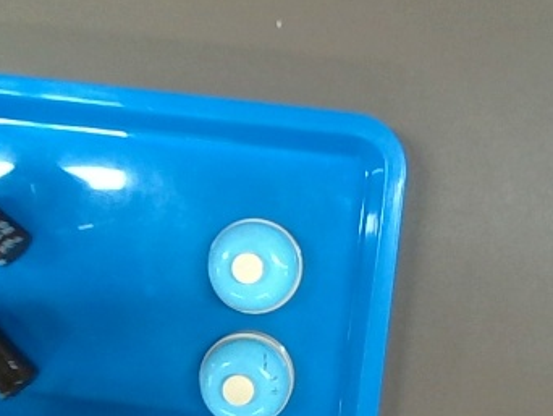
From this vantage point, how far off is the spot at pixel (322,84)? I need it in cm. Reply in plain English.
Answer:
43.9 centimeters.
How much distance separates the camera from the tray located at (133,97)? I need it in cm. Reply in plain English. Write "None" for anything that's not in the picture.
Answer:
It's roughly 41.7 centimeters from the lens.
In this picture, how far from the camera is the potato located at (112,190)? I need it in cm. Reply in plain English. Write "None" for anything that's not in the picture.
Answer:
None
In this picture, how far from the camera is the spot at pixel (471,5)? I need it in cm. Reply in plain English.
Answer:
About 43.1 centimeters from the camera.
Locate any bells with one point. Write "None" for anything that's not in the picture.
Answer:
(253,266)
